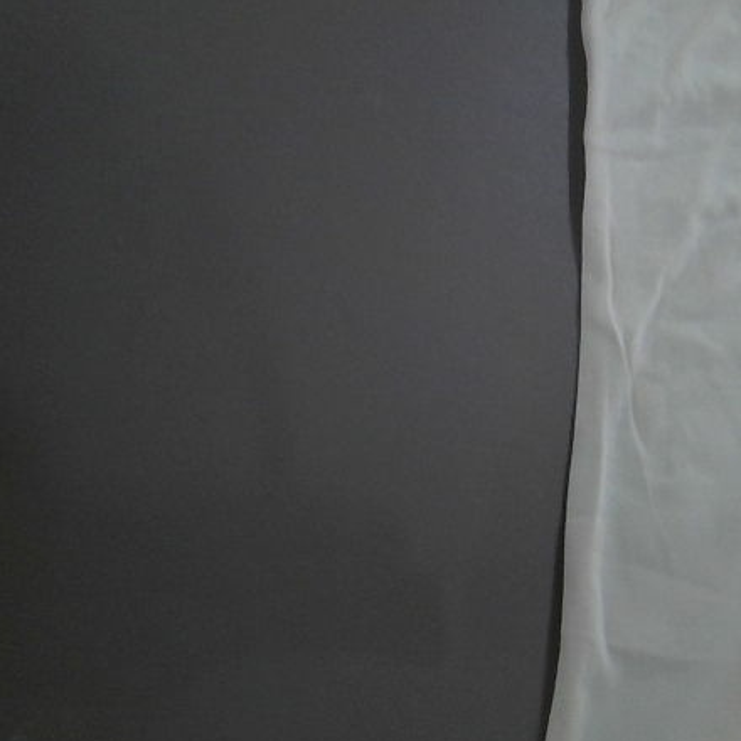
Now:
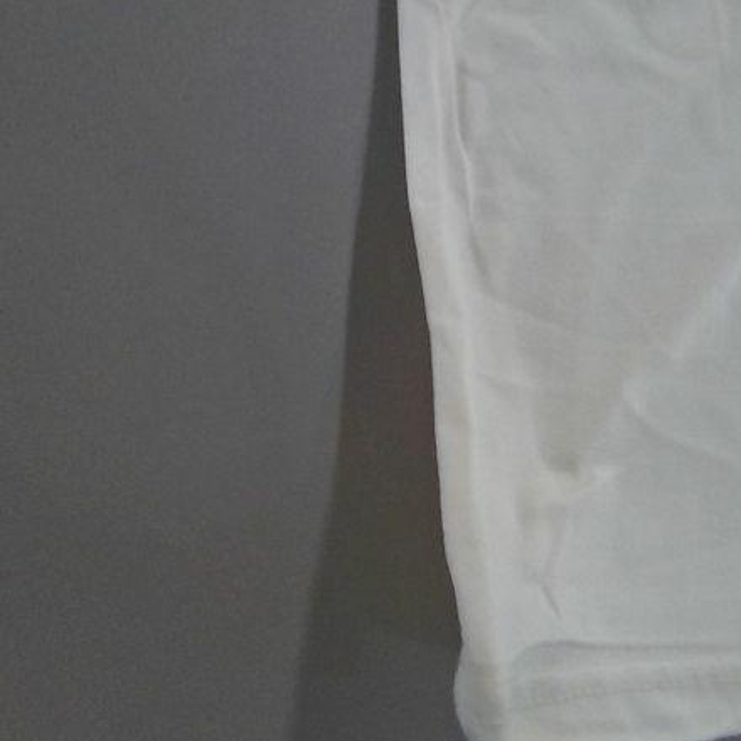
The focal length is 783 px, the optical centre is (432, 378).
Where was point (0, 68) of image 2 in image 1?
[269, 392]
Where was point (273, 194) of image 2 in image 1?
[488, 490]
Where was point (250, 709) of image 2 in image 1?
out of view
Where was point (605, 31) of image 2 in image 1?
out of view
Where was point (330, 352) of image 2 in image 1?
[537, 631]
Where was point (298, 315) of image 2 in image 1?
[510, 598]
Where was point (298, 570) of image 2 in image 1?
out of view
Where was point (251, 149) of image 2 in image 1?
[470, 450]
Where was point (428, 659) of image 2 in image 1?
out of view
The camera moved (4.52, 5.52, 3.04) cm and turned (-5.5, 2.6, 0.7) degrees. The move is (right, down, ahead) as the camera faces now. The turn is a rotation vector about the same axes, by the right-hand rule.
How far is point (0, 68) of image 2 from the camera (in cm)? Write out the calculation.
Match in image 1: (269, 392)
Lens distortion: small
Without the rotation = (269, 392) rotated by (5.5, -2.6, -0.7) degrees = (231, 319)
Shift in y = 319 - 68 = 251 px
Pixels from centre = 319 - 378 = -59 px
Depth = (focal length * move down - pixels from centre * move ahead) / shift = (783 * 5.52 - (-59) * 3.04) / 251 = (4322.16 - (-179.36)) / 251 = 4501.52 / 251 = 17.9 cm
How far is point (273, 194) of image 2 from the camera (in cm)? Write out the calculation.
Match in image 1: (488, 490)
Lens distortion: small
Without the rotation = (488, 490) rotated by (5.5, -2.6, -0.7) degrees = (453, 413)
Shift in y = 413 - 194 = 219 px
Pixels from centre = 413 - 378 = 35 px
Depth = (focal length * move down - pixels from centre * move ahead) / shift = (783 * 5.52 - 35 * 3.04) / 219 = (4322.16 - 106.4) / 219 = 4215.76 / 219 = 19.3 cm
